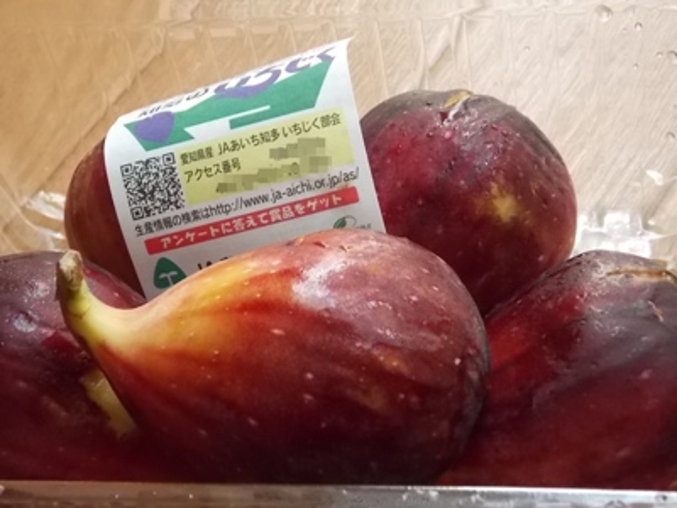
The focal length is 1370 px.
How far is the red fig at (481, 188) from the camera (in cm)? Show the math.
Endpoints: (401, 93), (530, 280)
Actual span ≈ 5.8 cm
Span in the image = sqrt((530 - 401)^2 + (280 - 93)^2) = 227 px
Distance = focal length * actual span / span in the image = 1370 * 5.8 / 227 = 35.0 cm
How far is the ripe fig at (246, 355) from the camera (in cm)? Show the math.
Endpoints: (66, 325), (484, 325)
Actual span ≈ 9.2 cm
Span in the image = 484 - 66 = 418 px
Distance = focal length * actual span / span in the image = 1370 * 9.2 / 418 = 30.2 cm
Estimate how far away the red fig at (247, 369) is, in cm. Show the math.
Endpoints: (64, 322), (484, 325)
Actual span ≈ 9.2 cm
Span in the image = sqrt((484 - 64)^2 + (325 - 322)^2) = 420 px
Distance = focal length * actual span / span in the image = 1370 * 9.2 / 420 = 30.0 cm
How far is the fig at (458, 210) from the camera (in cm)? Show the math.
Endpoints: (392, 96), (522, 286)
Actual span ≈ 5.9 cm
Span in the image = sqrt((522 - 392)^2 + (286 - 96)^2) = 230 px
Distance = focal length * actual span / span in the image = 1370 * 5.9 / 230 = 35.1 cm
